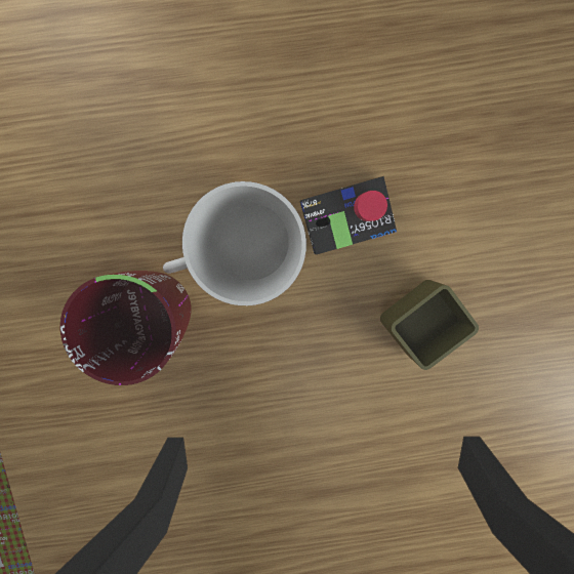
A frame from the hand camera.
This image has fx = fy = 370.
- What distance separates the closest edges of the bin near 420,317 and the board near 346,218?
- 6.4 cm
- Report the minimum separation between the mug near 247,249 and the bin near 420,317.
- 11.0 cm
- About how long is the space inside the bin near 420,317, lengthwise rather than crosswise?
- 6.2 cm
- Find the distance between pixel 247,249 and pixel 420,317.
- 19.5 cm
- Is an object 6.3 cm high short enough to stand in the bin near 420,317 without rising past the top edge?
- no
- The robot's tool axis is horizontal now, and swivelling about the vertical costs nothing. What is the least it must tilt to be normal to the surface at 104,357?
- 3 deg
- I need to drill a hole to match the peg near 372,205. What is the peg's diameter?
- 2.7 cm
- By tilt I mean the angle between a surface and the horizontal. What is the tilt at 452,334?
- 90 deg
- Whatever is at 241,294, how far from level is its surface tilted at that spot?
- 85 deg
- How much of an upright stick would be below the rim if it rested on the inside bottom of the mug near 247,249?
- 7.3 cm
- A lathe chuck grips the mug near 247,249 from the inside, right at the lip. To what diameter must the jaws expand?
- 9.3 cm
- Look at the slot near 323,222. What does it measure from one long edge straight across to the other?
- 0.8 cm
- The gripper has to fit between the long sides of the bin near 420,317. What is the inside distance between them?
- 5.3 cm
